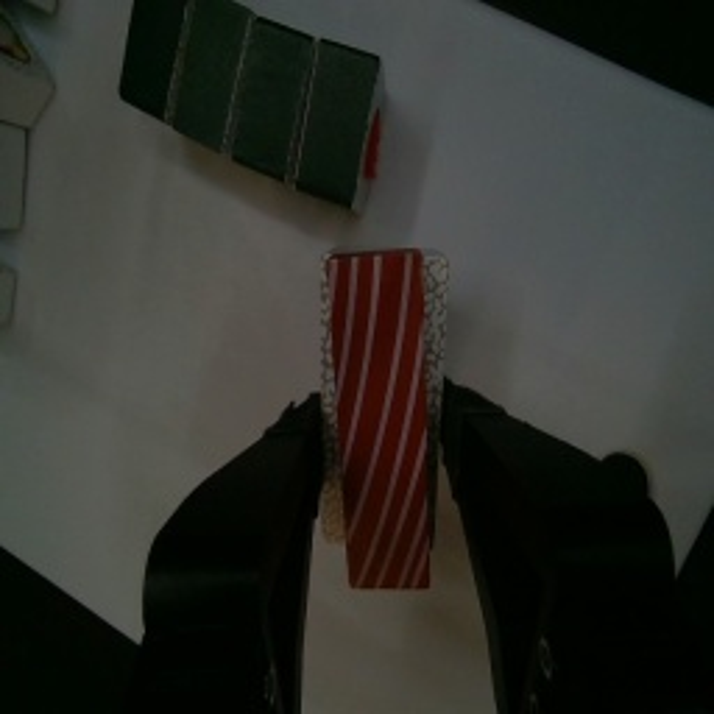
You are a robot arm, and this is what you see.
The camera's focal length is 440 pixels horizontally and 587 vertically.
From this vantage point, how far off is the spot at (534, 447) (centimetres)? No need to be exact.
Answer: 10 centimetres
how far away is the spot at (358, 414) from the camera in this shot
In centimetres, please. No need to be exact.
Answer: 12 centimetres
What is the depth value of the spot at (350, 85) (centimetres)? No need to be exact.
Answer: 15 centimetres
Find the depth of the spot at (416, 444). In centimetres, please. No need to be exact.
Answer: 12 centimetres
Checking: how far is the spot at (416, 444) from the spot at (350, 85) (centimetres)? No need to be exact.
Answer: 9 centimetres
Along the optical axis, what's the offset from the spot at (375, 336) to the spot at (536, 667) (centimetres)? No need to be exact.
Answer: -3 centimetres
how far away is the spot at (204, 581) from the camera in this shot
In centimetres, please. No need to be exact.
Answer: 7 centimetres
